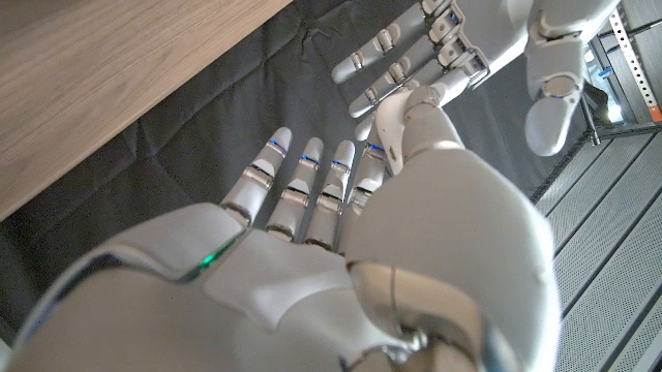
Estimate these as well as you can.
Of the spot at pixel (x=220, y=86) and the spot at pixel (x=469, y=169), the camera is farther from the spot at pixel (x=220, y=86).
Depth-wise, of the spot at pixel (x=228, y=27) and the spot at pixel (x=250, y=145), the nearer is the spot at pixel (x=228, y=27).
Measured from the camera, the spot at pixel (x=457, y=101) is 0.629 m away.
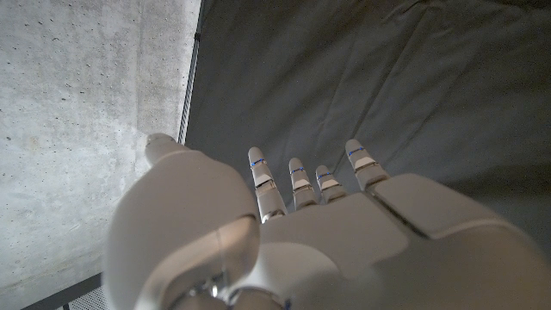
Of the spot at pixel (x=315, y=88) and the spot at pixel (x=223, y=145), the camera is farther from the spot at pixel (x=223, y=145).
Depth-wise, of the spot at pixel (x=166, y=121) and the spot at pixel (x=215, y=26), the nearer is the spot at pixel (x=215, y=26).
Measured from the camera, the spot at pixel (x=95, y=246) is 1.018 m away.
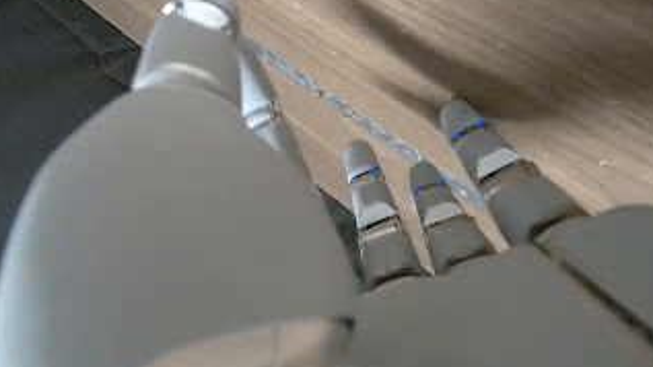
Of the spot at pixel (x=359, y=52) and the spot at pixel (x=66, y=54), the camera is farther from the spot at pixel (x=66, y=54).
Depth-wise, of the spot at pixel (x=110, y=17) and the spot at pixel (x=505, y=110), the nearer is the spot at pixel (x=505, y=110).
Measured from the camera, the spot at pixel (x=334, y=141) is 0.356 m away.
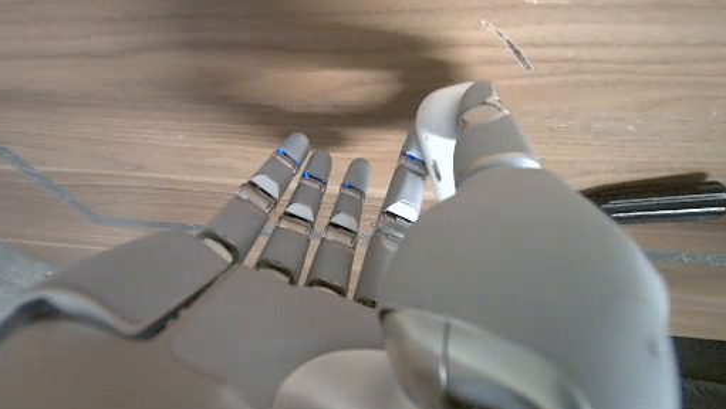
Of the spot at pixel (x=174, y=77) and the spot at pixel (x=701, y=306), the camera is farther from the spot at pixel (x=701, y=306).
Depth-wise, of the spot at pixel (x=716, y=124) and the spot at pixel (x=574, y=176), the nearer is the spot at pixel (x=716, y=124).
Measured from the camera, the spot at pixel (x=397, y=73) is 0.167 m away.
